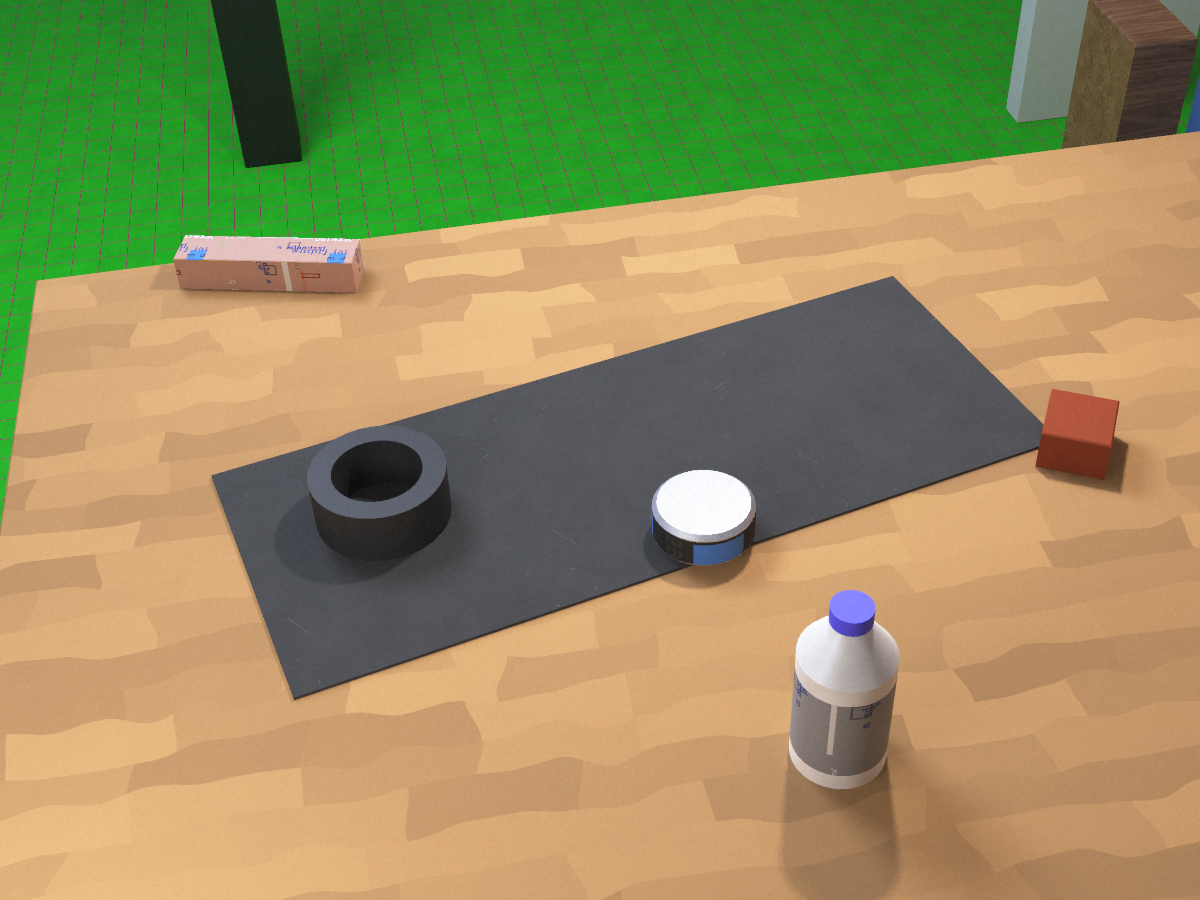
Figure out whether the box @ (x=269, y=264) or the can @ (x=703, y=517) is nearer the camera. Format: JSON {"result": "can"}
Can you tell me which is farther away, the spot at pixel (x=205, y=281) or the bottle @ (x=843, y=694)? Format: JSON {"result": "spot at pixel (x=205, y=281)"}
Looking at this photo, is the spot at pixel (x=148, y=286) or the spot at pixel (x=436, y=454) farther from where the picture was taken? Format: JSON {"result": "spot at pixel (x=148, y=286)"}
